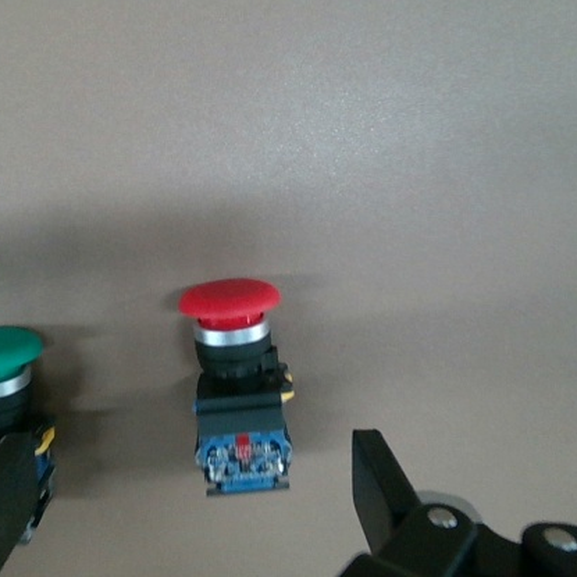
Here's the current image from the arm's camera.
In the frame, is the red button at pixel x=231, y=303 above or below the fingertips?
above

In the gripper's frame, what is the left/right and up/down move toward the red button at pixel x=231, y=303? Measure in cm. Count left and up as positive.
[-1.2, 3.4]

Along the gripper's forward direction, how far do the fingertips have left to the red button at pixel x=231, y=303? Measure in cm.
3.9

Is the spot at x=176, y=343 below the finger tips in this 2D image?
no

